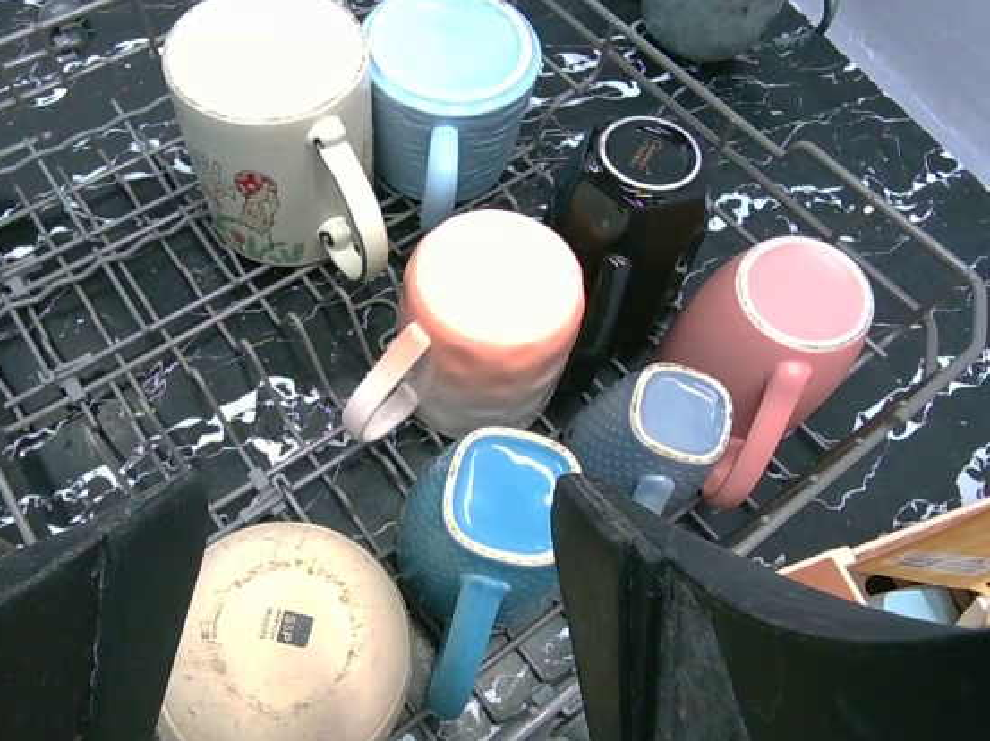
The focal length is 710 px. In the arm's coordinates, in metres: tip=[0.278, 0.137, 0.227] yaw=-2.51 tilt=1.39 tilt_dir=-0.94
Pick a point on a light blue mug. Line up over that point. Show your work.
Light blue mug: at (475, 537)
Spot straight below the gripper: (385, 612)
Offset right in the image ≈ 0.032 m
Offset up in the image ≈ 0.021 m
Image right, in the arm's axes = (cos(yaw), sin(yaw)) = (cos(-2.51), sin(-2.51)) = (-0.807, -0.590)
Image up, in the arm's axes = (-sin(yaw), cos(yaw)) = (0.590, -0.807)
Move = offset right × image right + offset up × image up = 0.032 × (-0.807, -0.590) + 0.021 × (0.590, -0.807) = (-0.013, -0.036) m
New position = tip + move = (0.278, 0.137) + (-0.013, -0.036) = (0.265, 0.101) m
Distance to move = √((-0.013)² + (-0.036)²) = 0.038 m
Lined up before moving (within 0.02 m)? 0.038 ≥ 0.02, so no
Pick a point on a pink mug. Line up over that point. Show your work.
Pink mug: at (777, 326)
Spot straight below the gripper: (385, 612)
Offset right in the image ≈ 0.162 m
Offset up in the image ≈ 0.110 m
Image right, in the arm's axes = (cos(yaw), sin(yaw)) = (cos(-2.51), sin(-2.51)) = (-0.807, -0.590)
Image up, in the arm's axes = (-sin(yaw), cos(yaw)) = (0.590, -0.807)
Move = offset right × image right + offset up × image up = 0.162 × (-0.807, -0.590) + 0.110 × (0.590, -0.807) = (-0.066, -0.184) m
New position = tip + move = (0.278, 0.137) + (-0.066, -0.184) = (0.212, -0.047) m
Distance to move = √((-0.066)² + (-0.184)²) = 0.195 m
Lined up before moving (within 0.02 m)? 0.195 ≥ 0.02, so no
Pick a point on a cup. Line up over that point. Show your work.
Cup: at (267, 59)
Spot straight below the gripper: (385, 612)
Offset right in the image ≈ -0.059 m
Offset up in the image ≈ 0.254 m
Image right, in the arm's axes = (cos(yaw), sin(yaw)) = (cos(-2.51), sin(-2.51)) = (-0.807, -0.590)
Image up, in the arm's axes = (-sin(yaw), cos(yaw)) = (0.590, -0.807)
Move = offset right × image right + offset up × image up = -0.059 × (-0.807, -0.590) + 0.254 × (0.590, -0.807) = (0.197, -0.170) m
New position = tip + move = (0.278, 0.137) + (0.197, -0.170) = (0.475, -0.033) m
Distance to move = √(0.197² + (-0.170)²) = 0.260 m
Lined up before moving (within 0.02 m)? 0.260 ≥ 0.02, so no
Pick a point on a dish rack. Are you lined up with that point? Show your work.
Dish rack: at (81, 344)
Spot straight below the gripper: (385, 612)
Offset right in the image ≈ -0.179 m
Offset up in the image ≈ 0.174 m
Image right, in the arm's axes = (cos(yaw), sin(yaw)) = (cos(-2.51), sin(-2.51)) = (-0.807, -0.590)
Image up, in the arm's axes = (-sin(yaw), cos(yaw)) = (0.590, -0.807)
Move = offset right × image right + offset up × image up = -0.179 × (-0.807, -0.590) + 0.174 × (0.590, -0.807) = (0.247, -0.035) m
New position = tip + move = (0.278, 0.137) + (0.247, -0.035) = (0.525, 0.102) m
Distance to move = √(0.247² + (-0.035)²) = 0.249 m
Lined up (within 0.02 m)? 0.249 ≥ 0.02, so no
